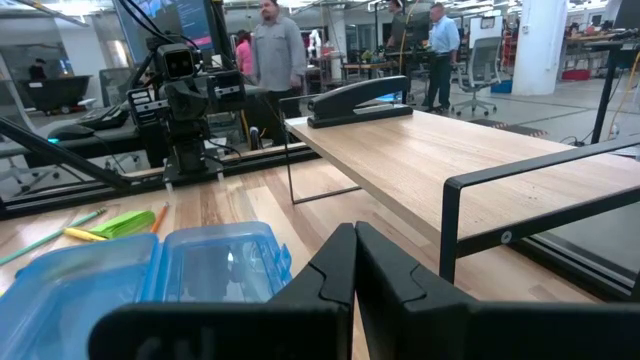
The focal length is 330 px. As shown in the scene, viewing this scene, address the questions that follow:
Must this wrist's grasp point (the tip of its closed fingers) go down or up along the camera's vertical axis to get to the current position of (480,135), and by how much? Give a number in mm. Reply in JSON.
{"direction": "up", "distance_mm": 68}

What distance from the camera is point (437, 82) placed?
3.392m

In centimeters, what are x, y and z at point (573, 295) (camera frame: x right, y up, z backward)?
(24.5, -11.2, -31.3)

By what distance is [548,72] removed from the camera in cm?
370.2

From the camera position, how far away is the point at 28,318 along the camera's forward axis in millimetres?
348

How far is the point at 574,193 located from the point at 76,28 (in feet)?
13.871

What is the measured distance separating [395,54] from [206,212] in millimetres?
3416

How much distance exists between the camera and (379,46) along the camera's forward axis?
11.878 ft

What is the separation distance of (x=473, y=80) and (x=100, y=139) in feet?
12.068

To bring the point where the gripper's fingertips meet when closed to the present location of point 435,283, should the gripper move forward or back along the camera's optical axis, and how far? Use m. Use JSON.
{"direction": "back", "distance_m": 0.045}

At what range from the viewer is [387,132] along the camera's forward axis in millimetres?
395

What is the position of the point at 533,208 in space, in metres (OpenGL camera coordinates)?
(0.122, -0.016, -0.186)

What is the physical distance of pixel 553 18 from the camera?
351.6 centimetres

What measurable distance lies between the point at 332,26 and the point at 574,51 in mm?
3183

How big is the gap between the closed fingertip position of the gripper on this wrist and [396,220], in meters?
0.390

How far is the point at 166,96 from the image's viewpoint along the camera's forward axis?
0.525m

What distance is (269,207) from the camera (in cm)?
57.8

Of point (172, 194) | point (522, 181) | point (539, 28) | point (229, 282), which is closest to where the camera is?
point (522, 181)

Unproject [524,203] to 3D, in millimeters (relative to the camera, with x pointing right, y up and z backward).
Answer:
(121, -13, -193)

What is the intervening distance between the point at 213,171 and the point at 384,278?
71.2 centimetres

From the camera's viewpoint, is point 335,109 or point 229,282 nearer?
point 229,282

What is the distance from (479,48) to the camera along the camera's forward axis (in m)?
3.541

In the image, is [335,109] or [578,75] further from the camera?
[578,75]

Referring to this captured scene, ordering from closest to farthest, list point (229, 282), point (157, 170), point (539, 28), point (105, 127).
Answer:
point (229, 282)
point (157, 170)
point (105, 127)
point (539, 28)

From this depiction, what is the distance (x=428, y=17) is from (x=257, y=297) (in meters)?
3.743

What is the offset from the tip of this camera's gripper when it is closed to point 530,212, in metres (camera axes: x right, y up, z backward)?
(0.107, 0.001, -0.073)

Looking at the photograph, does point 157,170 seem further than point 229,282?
Yes
